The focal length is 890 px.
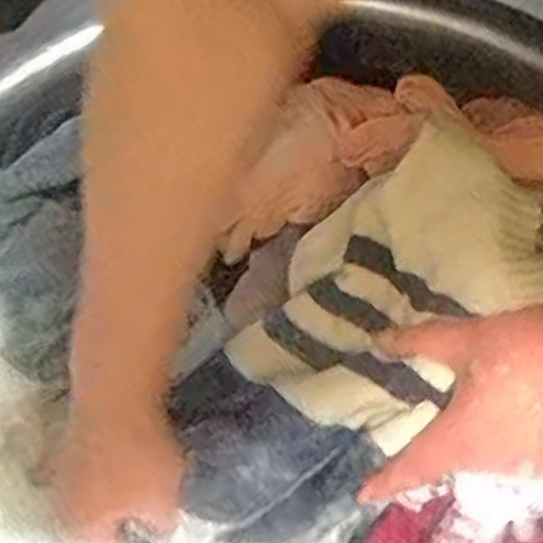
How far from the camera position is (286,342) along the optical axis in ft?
1.617

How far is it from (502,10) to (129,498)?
359 mm

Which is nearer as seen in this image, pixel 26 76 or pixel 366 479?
pixel 366 479

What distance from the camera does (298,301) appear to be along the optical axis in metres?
0.496

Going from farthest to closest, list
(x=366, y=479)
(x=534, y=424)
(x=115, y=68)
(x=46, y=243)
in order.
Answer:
1. (x=46, y=243)
2. (x=366, y=479)
3. (x=534, y=424)
4. (x=115, y=68)

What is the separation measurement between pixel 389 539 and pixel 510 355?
0.400 feet

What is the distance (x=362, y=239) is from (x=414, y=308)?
49 millimetres

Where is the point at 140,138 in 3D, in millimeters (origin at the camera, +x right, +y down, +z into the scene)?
(-57, -58, 385)

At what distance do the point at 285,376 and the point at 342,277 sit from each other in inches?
2.54

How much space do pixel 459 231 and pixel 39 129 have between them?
285mm

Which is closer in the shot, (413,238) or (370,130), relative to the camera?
(413,238)

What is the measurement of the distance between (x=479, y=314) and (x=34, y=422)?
0.864ft

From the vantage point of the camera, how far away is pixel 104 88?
0.371 m

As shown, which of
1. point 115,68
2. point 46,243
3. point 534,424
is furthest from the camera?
point 46,243

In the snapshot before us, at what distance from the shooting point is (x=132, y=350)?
0.439 meters

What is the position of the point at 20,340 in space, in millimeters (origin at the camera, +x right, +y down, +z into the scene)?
(-148, 40, 533)

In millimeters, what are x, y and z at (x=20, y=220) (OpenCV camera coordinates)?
(-157, -32, 562)

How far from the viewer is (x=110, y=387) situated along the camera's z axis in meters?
0.443

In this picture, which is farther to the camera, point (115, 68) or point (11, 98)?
point (11, 98)

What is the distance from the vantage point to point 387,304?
1.630 ft

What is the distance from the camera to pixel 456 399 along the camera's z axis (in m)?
0.464

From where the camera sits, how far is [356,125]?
20.85 inches

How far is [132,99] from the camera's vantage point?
1.224ft
